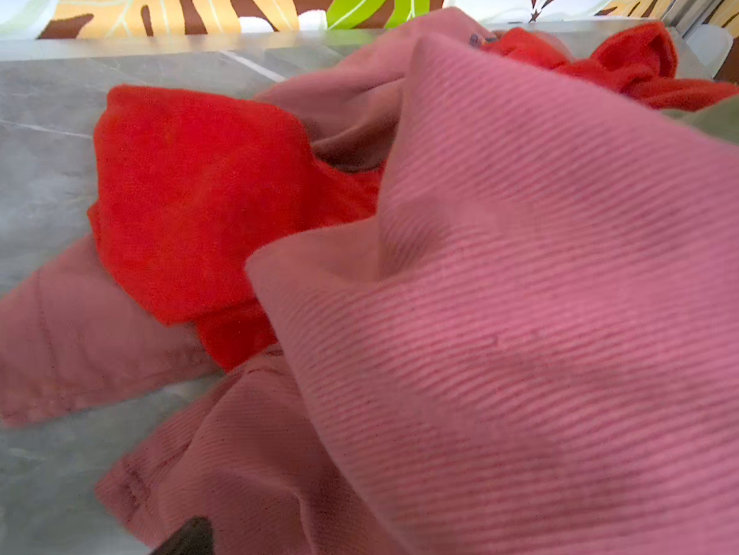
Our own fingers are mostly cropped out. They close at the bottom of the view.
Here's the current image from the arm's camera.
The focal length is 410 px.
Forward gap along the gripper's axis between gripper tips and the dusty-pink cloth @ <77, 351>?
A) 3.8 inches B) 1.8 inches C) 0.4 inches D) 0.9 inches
A)
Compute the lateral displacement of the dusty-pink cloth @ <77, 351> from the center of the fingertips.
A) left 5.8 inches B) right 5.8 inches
A)
